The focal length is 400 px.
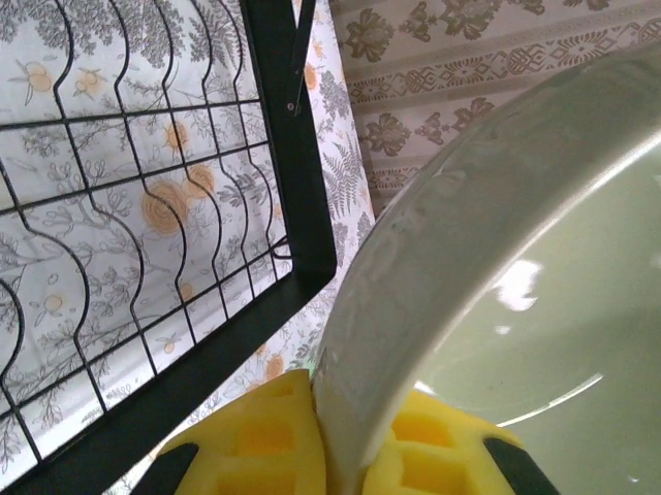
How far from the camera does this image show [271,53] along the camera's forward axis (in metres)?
0.333

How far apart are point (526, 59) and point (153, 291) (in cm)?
50.0

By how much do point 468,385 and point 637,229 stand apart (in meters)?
0.070

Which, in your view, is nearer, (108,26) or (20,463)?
(20,463)

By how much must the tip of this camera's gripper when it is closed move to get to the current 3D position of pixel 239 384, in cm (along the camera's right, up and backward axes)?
(-8.8, -8.9, -26.9)

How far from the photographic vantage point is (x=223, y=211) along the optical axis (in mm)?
346

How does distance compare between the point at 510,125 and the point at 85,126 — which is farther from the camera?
the point at 85,126

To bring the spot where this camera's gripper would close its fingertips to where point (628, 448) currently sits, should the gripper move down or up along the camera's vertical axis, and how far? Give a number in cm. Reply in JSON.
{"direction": "down", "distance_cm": 3.5}

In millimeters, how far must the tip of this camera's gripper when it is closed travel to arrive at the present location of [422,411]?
26

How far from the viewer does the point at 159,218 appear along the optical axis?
0.948 feet

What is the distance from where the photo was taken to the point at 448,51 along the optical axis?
52.8 cm

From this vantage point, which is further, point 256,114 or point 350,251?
point 350,251

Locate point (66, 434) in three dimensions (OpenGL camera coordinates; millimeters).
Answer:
(-157, -110, -234)

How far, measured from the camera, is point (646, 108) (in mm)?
48

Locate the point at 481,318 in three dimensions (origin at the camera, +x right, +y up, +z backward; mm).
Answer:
(46, -22, -126)

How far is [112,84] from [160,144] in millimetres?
49

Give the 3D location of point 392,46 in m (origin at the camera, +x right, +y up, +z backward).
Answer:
(0.082, 0.280, -0.555)

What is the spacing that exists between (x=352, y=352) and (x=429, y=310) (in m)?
0.017

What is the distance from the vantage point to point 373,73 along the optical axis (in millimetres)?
585

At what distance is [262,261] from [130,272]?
140mm

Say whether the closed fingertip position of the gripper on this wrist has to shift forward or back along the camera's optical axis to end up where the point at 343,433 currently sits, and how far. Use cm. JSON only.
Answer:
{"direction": "back", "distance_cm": 3.0}

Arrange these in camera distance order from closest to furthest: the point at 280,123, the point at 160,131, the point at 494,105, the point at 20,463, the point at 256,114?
the point at 20,463 < the point at 160,131 < the point at 280,123 < the point at 256,114 < the point at 494,105

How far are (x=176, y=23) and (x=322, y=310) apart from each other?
331mm

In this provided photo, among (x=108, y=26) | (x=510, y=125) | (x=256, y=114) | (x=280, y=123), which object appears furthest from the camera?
(x=256, y=114)

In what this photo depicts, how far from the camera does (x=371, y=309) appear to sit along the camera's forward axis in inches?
2.57

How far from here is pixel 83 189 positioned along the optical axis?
241 millimetres

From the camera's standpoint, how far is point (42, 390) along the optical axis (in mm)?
223
